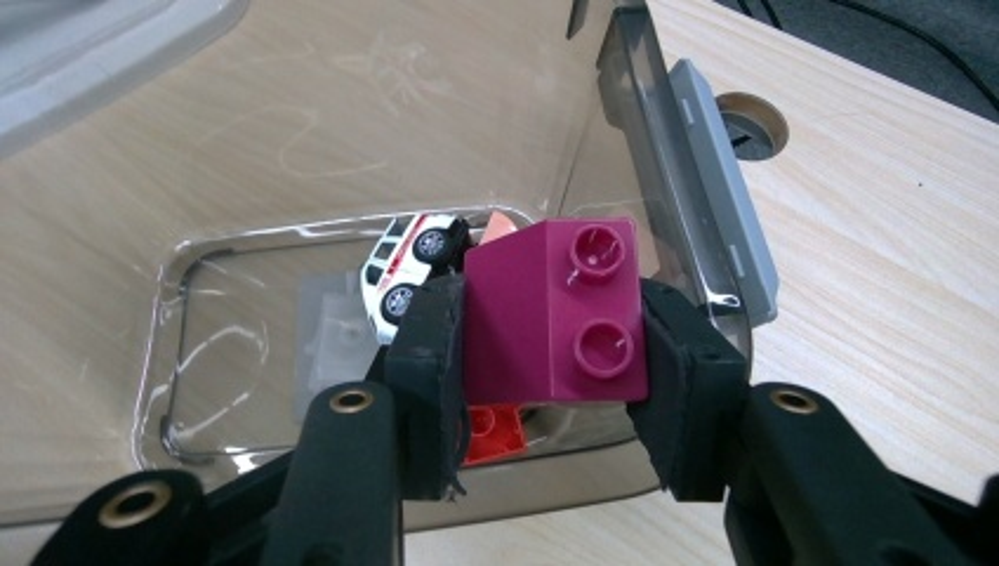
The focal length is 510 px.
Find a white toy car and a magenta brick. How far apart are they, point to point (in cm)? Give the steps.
White toy car: pixel (425, 241), depth ≈ 21.2 cm
Magenta brick: pixel (552, 300), depth ≈ 8.5 cm
Offset in the image plane ≈ 4.4 cm
Depth offset = 21.2 - 8.5 = 12.7 cm
Distance = √(offset in the image plane² + depth offset²) = √(4.4² + 12.7²) = 13.4 cm
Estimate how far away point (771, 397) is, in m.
0.07
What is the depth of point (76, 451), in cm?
22.5
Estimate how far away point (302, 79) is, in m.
0.31
